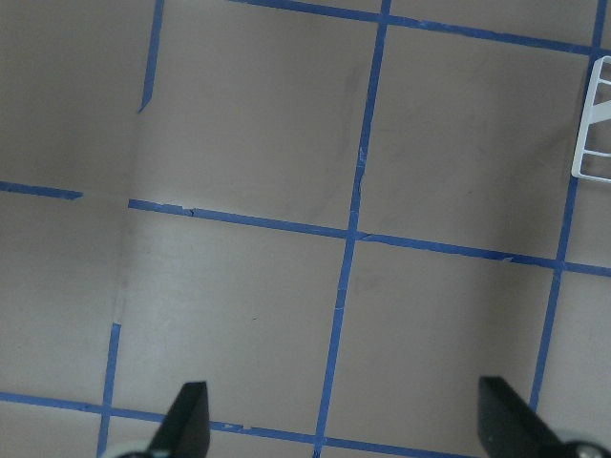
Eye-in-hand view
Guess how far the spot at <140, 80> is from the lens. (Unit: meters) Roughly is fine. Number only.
0.49

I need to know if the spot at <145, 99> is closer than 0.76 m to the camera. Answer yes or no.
Yes.

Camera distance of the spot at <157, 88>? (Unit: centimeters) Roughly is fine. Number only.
49

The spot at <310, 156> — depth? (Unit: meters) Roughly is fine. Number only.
0.49

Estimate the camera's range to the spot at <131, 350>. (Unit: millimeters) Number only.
503

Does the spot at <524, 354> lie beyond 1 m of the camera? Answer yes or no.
No.

